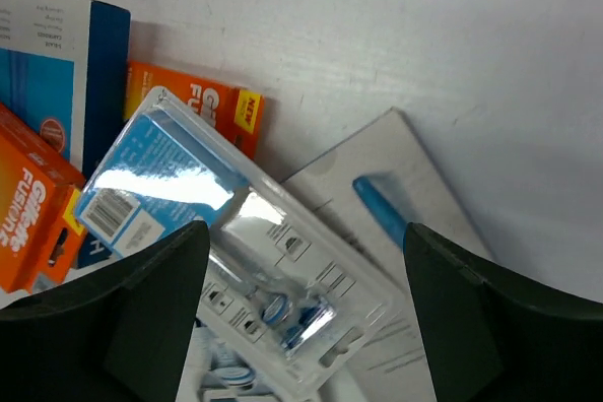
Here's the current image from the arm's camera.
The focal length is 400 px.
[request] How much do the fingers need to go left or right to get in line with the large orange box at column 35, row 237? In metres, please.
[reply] For the large orange box at column 35, row 237: 0.178 metres to the left.
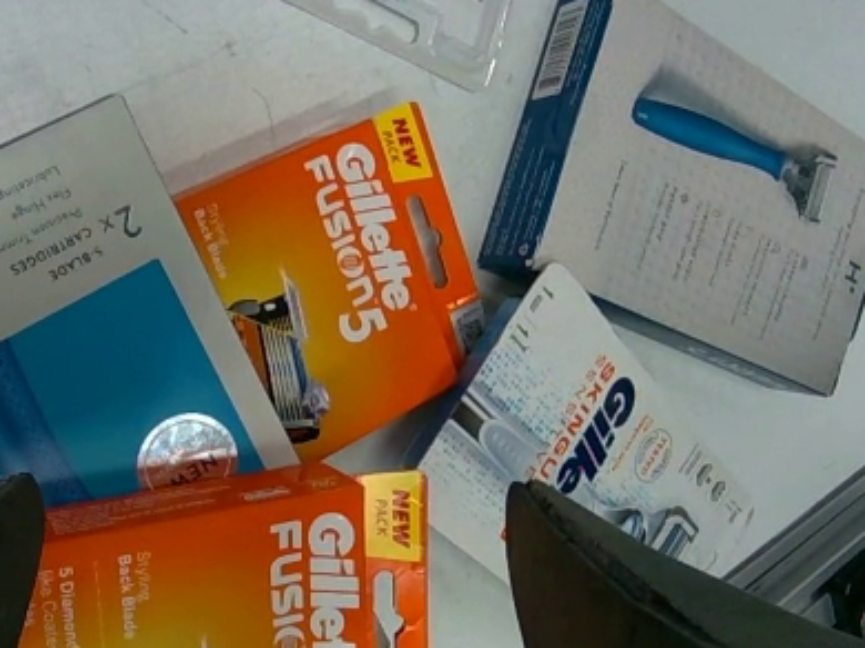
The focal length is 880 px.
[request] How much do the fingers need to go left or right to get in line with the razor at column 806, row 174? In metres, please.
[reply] For the razor at column 806, row 174: 0.214 metres to the right.
